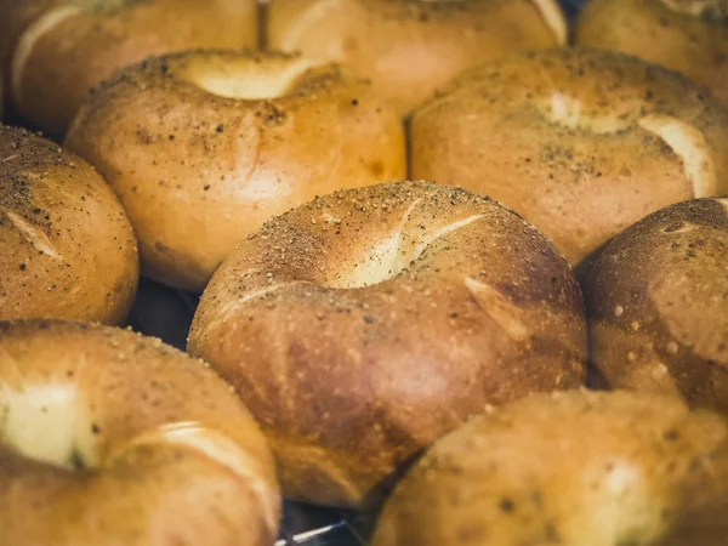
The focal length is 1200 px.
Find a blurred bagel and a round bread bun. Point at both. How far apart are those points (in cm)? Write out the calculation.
Blurred bagel: pixel (231, 149), depth ≈ 39.1 cm
Round bread bun: pixel (385, 328), depth ≈ 31.4 cm
Gap in the image plane ≈ 7.3 cm
Depth gap = 39.1 - 31.4 = 7.7 cm
Distance = sqrt(gap in the image plane^2 + depth gap^2) = sqrt(7.3^2 + 7.7^2) = 10.6 cm
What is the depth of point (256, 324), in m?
0.322
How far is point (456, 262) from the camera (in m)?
0.332
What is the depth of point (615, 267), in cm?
35.6
